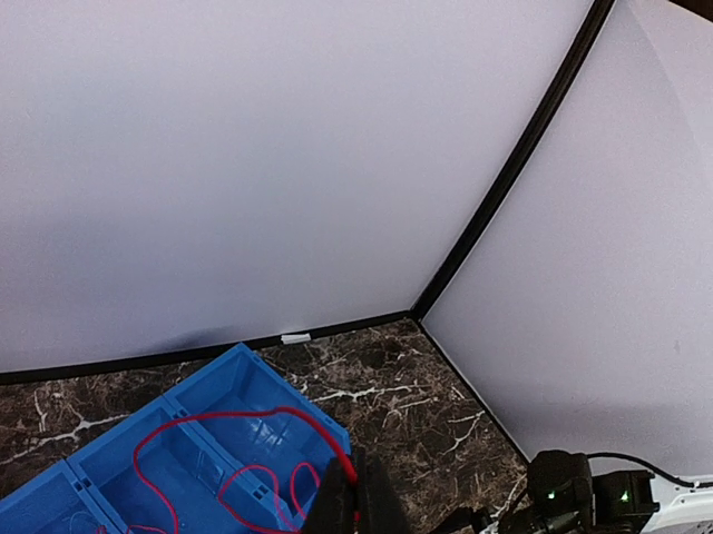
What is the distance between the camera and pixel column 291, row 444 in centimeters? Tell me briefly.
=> Estimated at 55.6 centimeters.
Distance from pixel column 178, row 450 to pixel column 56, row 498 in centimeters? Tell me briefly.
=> Roughly 18.4 centimeters in a straight line.
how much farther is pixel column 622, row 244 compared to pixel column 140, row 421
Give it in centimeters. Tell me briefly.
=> By about 20.8 centimeters.
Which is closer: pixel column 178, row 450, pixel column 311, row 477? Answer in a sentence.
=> Pixel column 178, row 450 is closer to the camera.
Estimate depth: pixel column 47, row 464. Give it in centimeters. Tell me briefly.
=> Approximately 36.1 centimeters.
